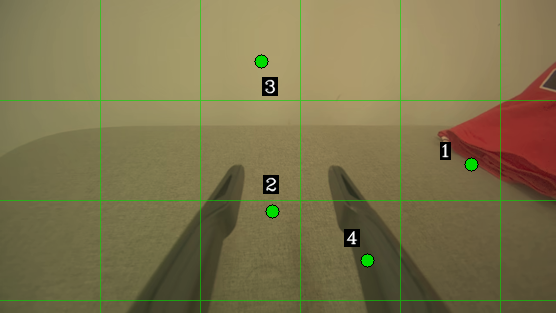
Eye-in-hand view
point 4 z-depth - 6.9 cm
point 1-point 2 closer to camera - Point 2
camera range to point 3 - 47.1 cm
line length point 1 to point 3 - 42.3 cm
